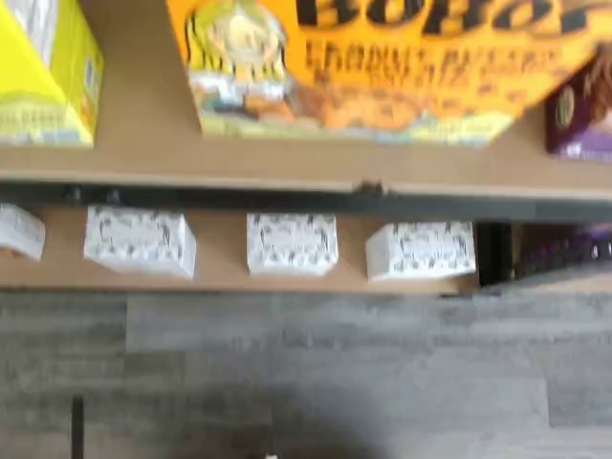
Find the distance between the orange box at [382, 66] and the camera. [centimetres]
22.4cm
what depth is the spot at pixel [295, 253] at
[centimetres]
77.0cm
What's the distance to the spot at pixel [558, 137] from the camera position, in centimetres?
30.5cm
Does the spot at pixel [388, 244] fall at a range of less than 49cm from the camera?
no
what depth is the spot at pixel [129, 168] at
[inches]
11.8in
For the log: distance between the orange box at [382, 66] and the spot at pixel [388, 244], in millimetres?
573mm
